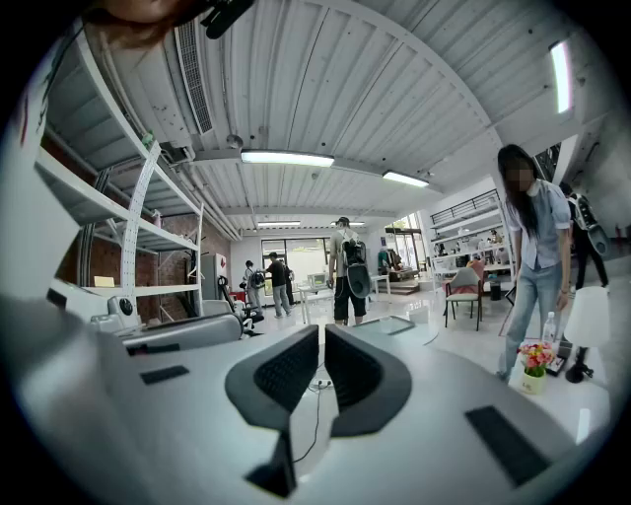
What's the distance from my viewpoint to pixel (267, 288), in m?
5.169 m.
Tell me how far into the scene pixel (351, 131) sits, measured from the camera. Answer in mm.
1744 mm.
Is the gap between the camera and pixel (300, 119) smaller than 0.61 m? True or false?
False.
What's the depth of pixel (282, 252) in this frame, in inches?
195.0 in.
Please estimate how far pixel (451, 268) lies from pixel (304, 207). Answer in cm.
420.4 cm.
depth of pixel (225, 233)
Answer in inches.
159.4 in.
